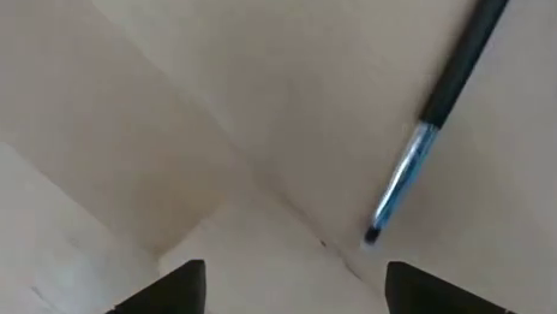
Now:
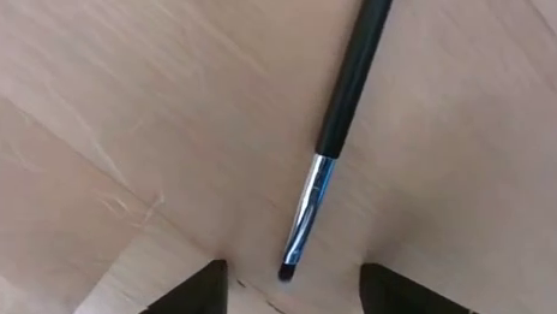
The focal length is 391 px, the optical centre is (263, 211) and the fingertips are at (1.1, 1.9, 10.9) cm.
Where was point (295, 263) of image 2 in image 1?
[381, 227]
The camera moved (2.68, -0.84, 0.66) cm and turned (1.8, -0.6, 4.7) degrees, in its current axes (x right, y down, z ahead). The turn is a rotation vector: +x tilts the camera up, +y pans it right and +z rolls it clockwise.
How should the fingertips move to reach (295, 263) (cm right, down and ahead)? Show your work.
Same point in image 1: (381, 227)
Lens distortion: small
Corrected for the turn = (381, 227) rotated by (-1.8, 0.6, -4.7) degrees = (387, 229)
Parallax in x = 387 - 295 = 92 px
Pixels from centre = 387 - 263 = 124 px
Depth = (focal length · move right - pixels from centre · move ahead) / parallax = (391 · 2.68 - 124 · 0.66) / 92 = (1047.88 - 81.84) / 92 = 966.04 / 92 = 10.5 cm
Right of the camera = (x - centre x) · depth / focal length = (295 - 263) · 10.5 / 391 = 0.9 cm
Down from the camera = (y - centre y) · depth / focal length = (263 - 211) · 10.5 / 391 = 1.4 cm
Offset = (right, down, depth) - fingertips = (0.9, 1.4, 10.5) - (1.1, 1.9, 10.9) = (-0.2, -0.5, -0.4) cm
Between the fingers? yes
